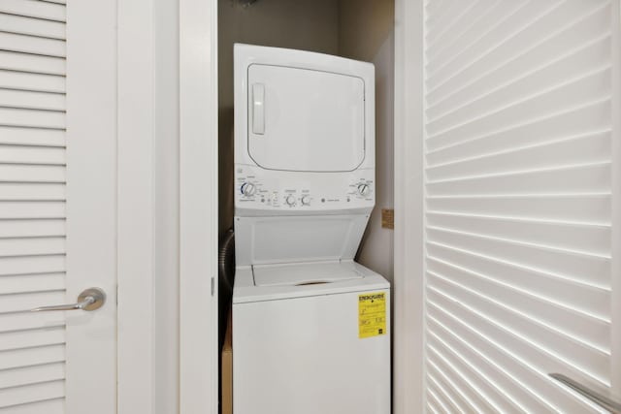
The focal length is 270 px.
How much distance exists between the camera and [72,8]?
0.76 meters

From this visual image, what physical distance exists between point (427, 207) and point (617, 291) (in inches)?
22.2

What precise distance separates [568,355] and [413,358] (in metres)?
0.61

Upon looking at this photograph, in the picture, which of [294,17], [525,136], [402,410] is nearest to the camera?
[525,136]

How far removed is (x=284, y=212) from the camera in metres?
1.24

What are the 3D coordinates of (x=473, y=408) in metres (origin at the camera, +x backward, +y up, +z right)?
(-0.79, -0.59, 0.48)

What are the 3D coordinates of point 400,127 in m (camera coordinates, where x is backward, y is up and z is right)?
(-1.18, 0.35, 0.39)

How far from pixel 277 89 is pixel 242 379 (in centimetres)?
119

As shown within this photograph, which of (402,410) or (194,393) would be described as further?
(402,410)

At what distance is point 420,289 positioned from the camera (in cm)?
104

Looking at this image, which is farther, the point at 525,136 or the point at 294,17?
the point at 294,17

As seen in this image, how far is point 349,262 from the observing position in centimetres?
152

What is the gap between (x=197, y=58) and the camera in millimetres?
847

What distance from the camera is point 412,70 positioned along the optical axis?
3.52ft

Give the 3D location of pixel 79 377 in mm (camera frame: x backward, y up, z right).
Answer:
(-783, -495, -670)

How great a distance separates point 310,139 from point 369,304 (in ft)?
2.57

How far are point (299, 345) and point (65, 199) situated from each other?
3.05ft

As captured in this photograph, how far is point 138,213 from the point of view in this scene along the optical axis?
2.65 ft

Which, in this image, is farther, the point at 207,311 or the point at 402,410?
the point at 402,410

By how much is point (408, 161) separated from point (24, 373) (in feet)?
4.63

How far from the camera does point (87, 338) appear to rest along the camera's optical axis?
0.79 m

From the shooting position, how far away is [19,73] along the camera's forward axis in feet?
2.43

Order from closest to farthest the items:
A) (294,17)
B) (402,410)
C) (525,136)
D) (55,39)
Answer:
(525,136) < (55,39) < (402,410) < (294,17)
